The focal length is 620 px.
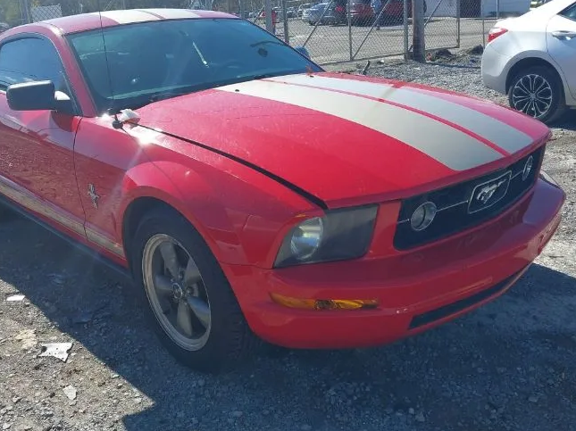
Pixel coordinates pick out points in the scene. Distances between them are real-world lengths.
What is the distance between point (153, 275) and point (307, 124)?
1019 mm

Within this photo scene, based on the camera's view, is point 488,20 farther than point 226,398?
Yes

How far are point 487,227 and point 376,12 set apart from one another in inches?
735

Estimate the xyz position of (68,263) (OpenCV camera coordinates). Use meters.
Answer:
(-1.51, 0.33, 4.17)

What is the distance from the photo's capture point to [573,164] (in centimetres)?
560

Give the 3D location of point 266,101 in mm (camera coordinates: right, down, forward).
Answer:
(-108, -573, 3074)

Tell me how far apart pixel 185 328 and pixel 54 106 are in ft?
4.68

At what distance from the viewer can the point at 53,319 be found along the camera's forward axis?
3450 millimetres

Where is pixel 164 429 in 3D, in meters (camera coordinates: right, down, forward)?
(-0.50, 0.87, 2.52)

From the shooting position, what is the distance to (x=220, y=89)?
133 inches

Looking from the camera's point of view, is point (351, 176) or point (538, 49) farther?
point (538, 49)

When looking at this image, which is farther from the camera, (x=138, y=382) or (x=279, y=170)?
(x=138, y=382)

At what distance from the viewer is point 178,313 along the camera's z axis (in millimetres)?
2879

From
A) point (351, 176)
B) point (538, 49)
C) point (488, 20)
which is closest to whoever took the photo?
point (351, 176)

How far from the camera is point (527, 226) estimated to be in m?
2.73

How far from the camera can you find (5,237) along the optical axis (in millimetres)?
4711

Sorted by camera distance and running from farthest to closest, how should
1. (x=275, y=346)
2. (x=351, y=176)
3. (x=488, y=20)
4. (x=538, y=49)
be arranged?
(x=488, y=20), (x=538, y=49), (x=275, y=346), (x=351, y=176)

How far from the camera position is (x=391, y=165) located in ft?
7.79

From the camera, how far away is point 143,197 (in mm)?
2743

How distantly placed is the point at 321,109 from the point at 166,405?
1507 millimetres

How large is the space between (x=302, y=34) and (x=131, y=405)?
1714 centimetres

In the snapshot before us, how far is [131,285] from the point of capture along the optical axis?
3192mm

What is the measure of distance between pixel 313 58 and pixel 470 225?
43.8ft
